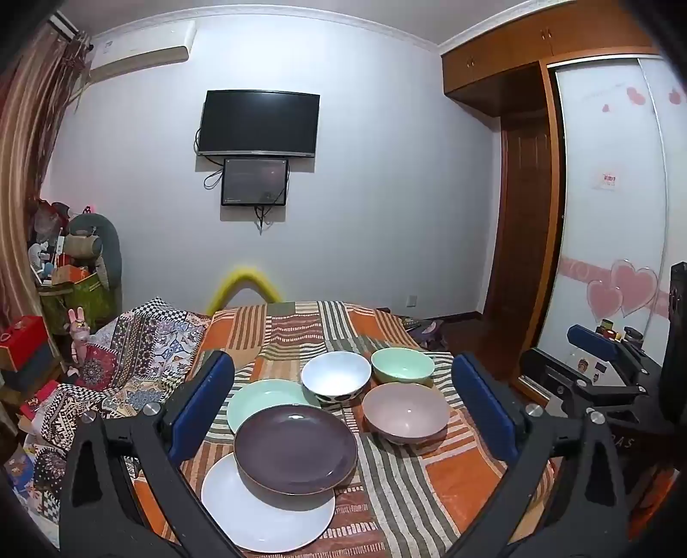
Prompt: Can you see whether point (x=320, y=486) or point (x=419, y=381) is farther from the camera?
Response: point (x=419, y=381)

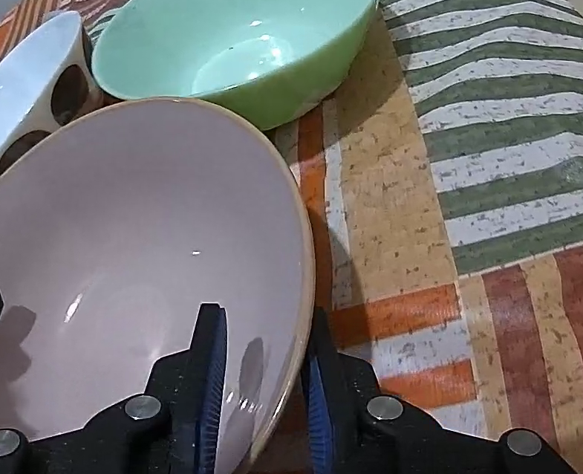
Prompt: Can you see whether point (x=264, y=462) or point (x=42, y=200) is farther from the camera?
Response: point (x=42, y=200)

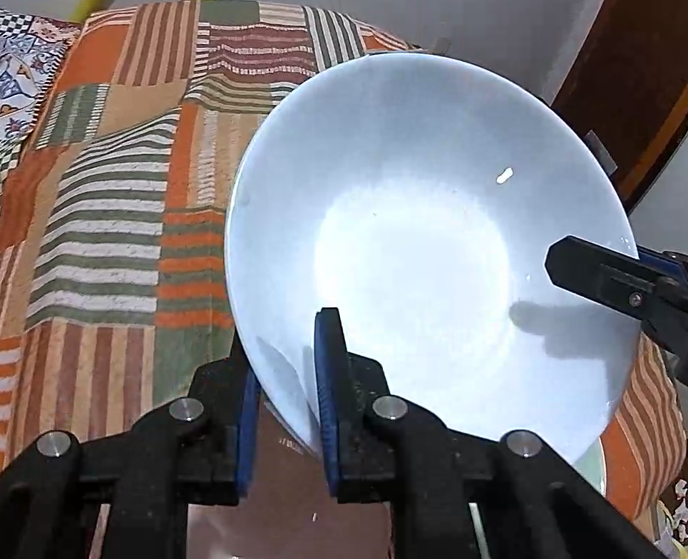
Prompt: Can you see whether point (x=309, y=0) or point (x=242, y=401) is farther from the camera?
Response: point (x=309, y=0)

